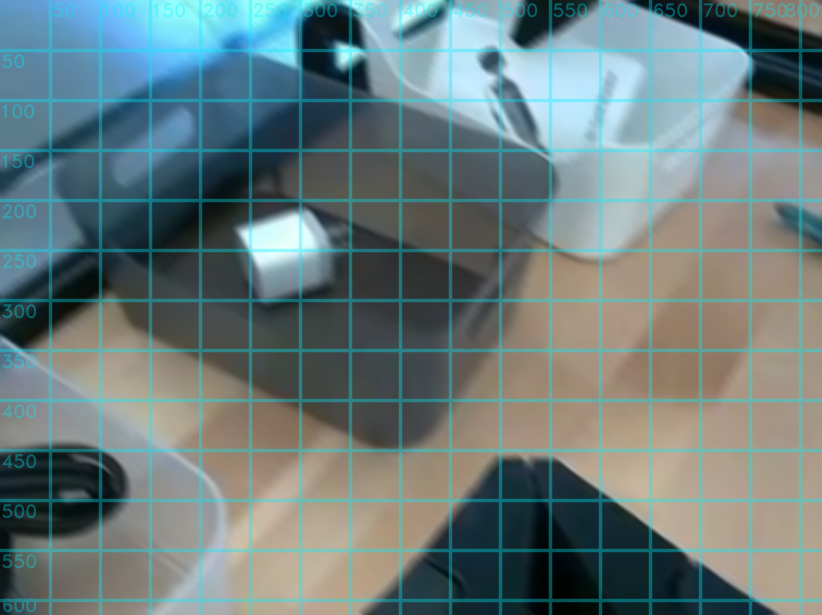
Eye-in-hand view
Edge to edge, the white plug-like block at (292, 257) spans 1.8 inches.
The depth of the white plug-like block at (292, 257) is 15.2 inches.
